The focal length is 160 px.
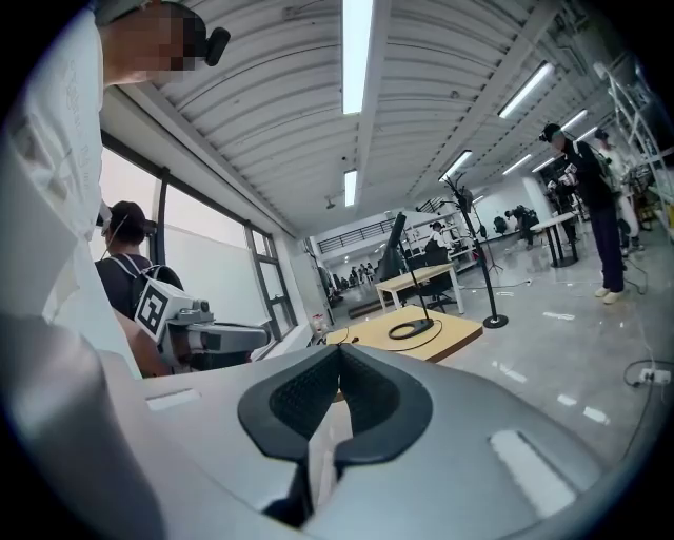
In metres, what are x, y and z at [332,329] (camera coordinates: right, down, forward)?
(-0.179, 1.386, 3.367)

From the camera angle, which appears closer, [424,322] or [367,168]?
[424,322]

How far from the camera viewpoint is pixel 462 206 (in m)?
1.369

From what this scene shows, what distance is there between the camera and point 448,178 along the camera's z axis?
1408 mm

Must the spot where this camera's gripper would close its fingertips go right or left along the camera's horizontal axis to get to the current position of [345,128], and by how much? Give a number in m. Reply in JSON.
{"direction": "right", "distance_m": 0.080}

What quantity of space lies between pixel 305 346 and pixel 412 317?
93.77 inches

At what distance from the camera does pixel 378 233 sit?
4.979 metres

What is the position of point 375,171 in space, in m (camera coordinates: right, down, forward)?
(0.710, -1.936, 2.890)

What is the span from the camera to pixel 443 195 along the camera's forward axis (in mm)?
4085

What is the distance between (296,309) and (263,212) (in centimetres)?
207.9

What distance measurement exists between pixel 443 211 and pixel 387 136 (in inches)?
132.79

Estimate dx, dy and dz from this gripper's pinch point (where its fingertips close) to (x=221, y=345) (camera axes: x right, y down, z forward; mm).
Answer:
(-139, 44, 50)

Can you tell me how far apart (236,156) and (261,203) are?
94.4 cm

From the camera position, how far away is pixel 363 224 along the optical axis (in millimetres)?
5054

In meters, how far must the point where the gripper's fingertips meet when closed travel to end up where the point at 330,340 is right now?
0.850

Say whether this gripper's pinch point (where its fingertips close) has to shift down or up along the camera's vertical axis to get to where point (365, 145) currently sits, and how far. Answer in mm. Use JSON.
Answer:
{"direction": "up", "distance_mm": 1758}

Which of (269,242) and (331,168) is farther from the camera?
(269,242)

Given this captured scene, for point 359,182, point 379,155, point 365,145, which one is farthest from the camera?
point 359,182

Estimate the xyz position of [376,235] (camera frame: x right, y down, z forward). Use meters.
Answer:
(1.164, -1.008, 4.982)

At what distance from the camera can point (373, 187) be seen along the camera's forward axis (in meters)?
3.514

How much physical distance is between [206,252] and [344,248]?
3.941 metres

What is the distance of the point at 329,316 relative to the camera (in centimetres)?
350.6

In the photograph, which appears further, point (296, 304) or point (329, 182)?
point (296, 304)

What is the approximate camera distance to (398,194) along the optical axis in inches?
169.40

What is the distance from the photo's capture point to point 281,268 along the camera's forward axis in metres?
3.391

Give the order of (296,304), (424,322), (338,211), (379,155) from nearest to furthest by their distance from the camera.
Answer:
(424,322) → (379,155) → (296,304) → (338,211)

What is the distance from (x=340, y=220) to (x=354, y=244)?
0.944 meters
